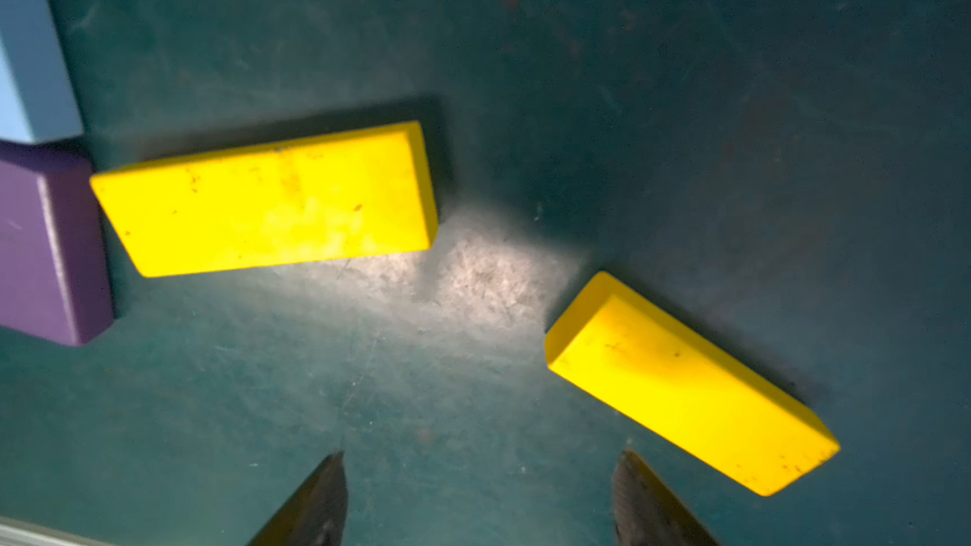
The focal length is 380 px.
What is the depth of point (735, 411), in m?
0.115
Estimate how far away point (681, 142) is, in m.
0.100
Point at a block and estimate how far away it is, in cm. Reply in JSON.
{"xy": [621, 347], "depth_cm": 11.0}
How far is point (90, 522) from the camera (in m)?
0.203
